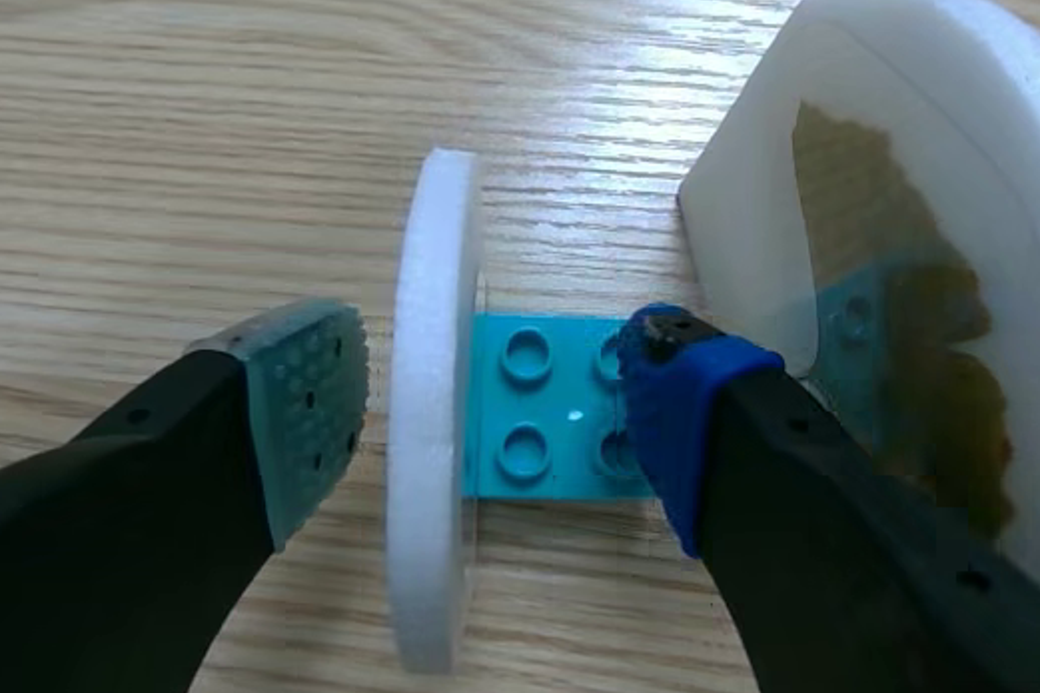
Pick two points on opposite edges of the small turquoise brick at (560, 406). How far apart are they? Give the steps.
True span ≈ 3.4 cm
Opposite edges: (558, 498), (562, 316)
Span in pixels = √((562 − 558)² + (498 − 316)²) = 182 px
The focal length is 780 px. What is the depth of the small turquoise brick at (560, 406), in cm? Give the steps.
Distance from the camera = focal length × true span / span in pixels = 780 × 3.4 / 182 = 14.6 cm
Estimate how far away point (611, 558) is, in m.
0.153
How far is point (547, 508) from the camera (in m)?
0.154
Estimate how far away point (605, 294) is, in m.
0.164
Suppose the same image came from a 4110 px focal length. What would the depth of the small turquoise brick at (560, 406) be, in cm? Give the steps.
Distance from the camera = focal length × true span / span in pixels = 4110 × 3.4 / 182 = 76.8 cm
